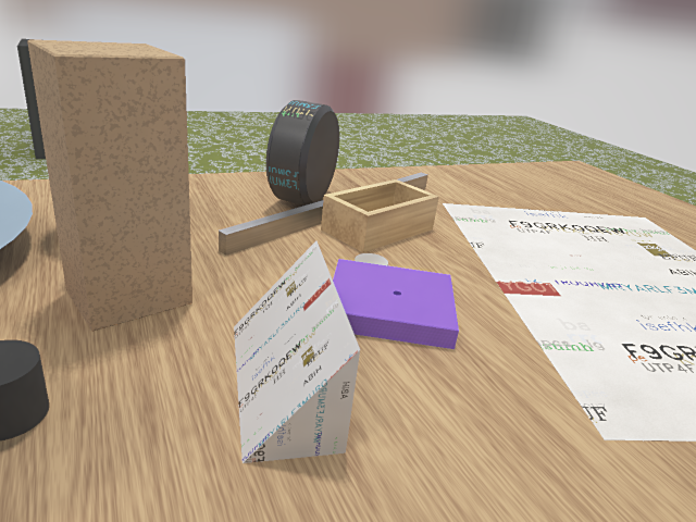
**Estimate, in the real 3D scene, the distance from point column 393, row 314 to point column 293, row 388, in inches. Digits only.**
4

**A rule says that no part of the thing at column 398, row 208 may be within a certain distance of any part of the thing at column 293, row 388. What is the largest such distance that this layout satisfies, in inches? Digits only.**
4

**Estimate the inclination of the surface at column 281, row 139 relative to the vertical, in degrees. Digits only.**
26

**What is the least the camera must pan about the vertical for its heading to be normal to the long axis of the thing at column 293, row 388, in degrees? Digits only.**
77

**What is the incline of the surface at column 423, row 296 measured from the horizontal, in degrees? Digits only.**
0

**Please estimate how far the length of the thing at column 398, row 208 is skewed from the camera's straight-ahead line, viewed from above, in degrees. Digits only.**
43

